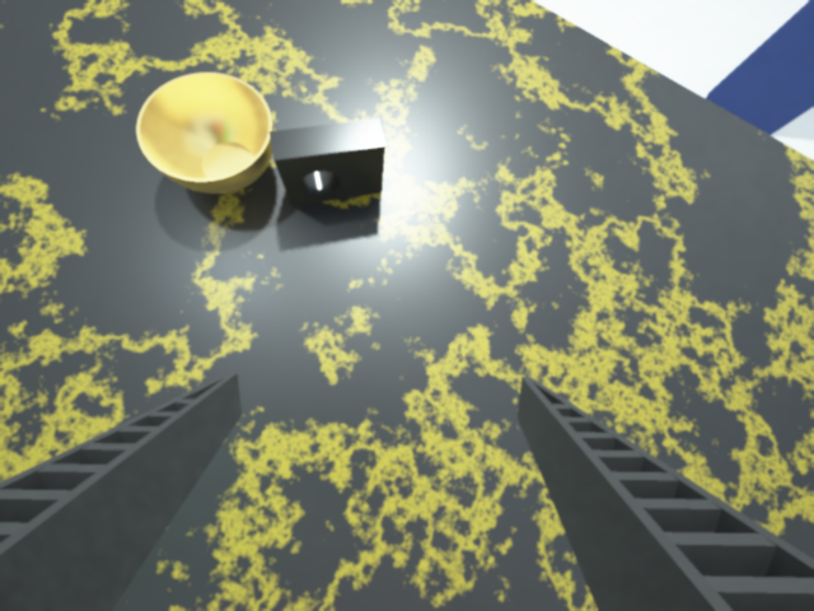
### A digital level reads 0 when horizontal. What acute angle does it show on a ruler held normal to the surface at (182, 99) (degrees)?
14

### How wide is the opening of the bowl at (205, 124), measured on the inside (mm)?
102

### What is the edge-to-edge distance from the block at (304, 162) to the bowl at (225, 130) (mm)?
5

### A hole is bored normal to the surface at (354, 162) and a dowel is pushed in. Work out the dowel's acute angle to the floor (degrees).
0

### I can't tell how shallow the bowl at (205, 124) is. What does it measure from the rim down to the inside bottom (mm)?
52

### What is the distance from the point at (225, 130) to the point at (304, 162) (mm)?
123

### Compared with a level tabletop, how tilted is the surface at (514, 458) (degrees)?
0

